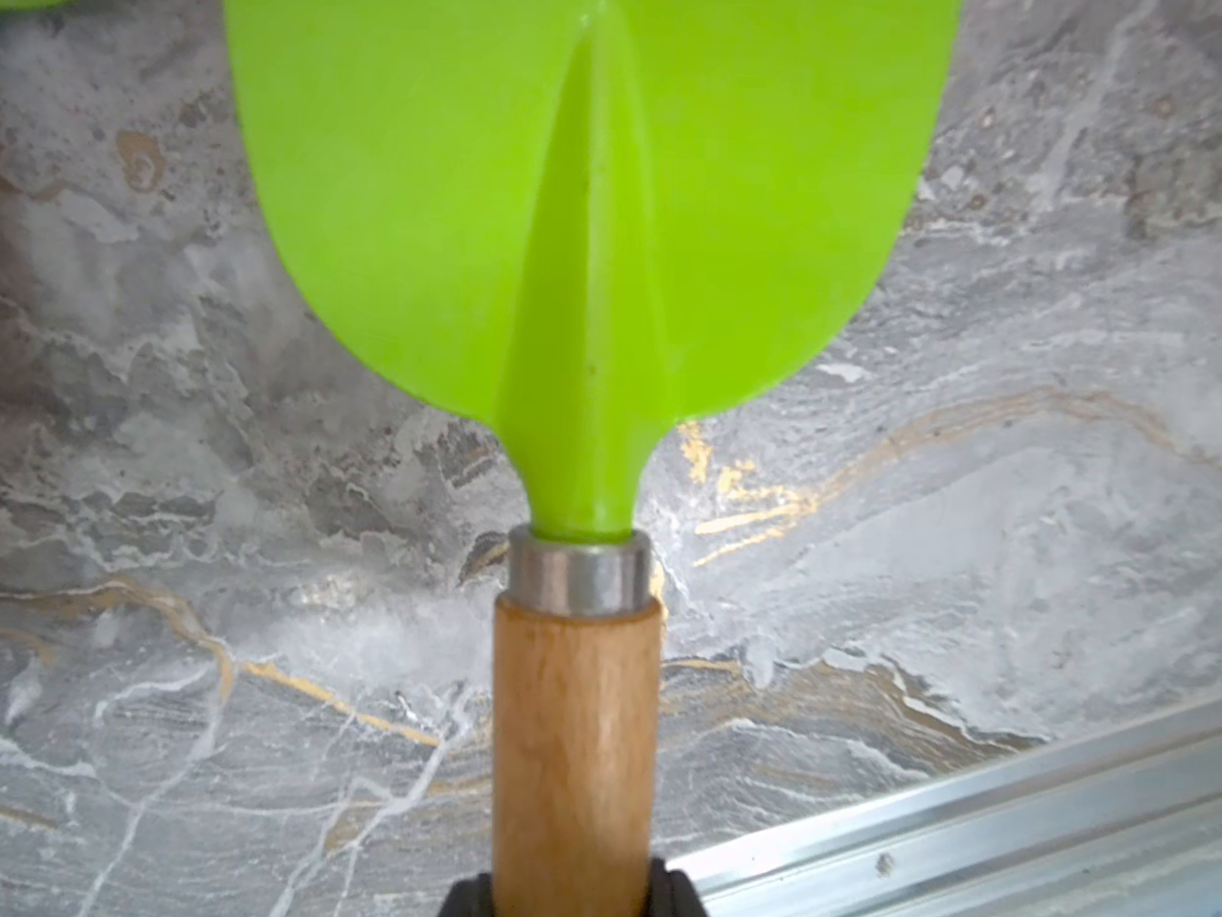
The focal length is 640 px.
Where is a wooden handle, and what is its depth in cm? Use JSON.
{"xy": [574, 670], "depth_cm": 7.6}
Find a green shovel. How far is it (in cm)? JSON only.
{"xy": [586, 153], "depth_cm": 6.9}
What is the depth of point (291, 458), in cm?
13.0
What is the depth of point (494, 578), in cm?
14.8
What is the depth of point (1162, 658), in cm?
20.1
